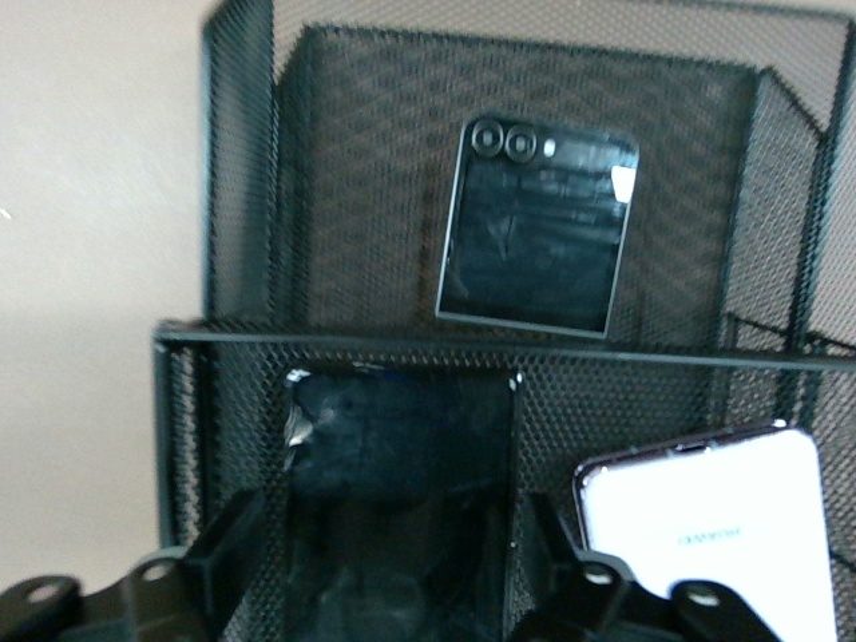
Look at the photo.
**Question:** You're looking through the wrist camera. How would you move to aim straight at the phone near (542, 194) in cm?
**Answer:** 5.5 right and 10.5 up

**Question:** Tell me how far into the scene the phone near (542, 194) sits, measured from the camera. (Unit: cm) Just the number.
**Answer:** 20.6

